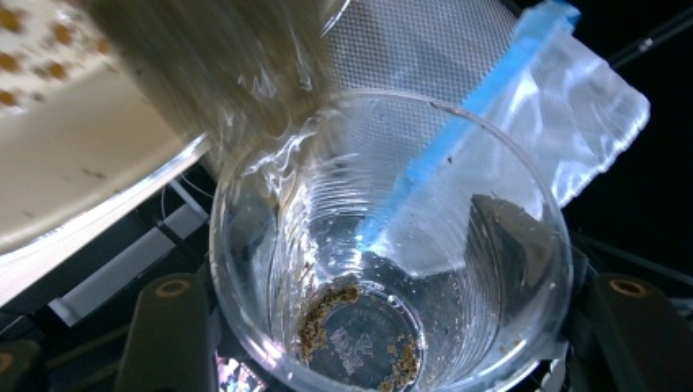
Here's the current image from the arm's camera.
<question>Which of these is closer to the viewer: the spot at pixel column 641, row 373 or the spot at pixel column 133, row 124?
1: the spot at pixel column 133, row 124
2: the spot at pixel column 641, row 373</question>
<answer>2</answer>
<question>Find out if the spot at pixel column 350, row 53 is farther than 350 millimetres from the camera
1: No
2: Yes</question>
<answer>1</answer>
<question>What depth would a depth sensor at the camera report for the spot at pixel column 538, row 108?
1: 1024 millimetres
2: 2187 millimetres
3: 479 millimetres
4: 224 millimetres</question>
<answer>4</answer>
<question>Taking depth into account, what's the distance between the spot at pixel column 350, row 53 and the spot at pixel column 579, row 116?
1: 109 millimetres
2: 234 millimetres
3: 159 millimetres
4: 74 millimetres</question>
<answer>3</answer>
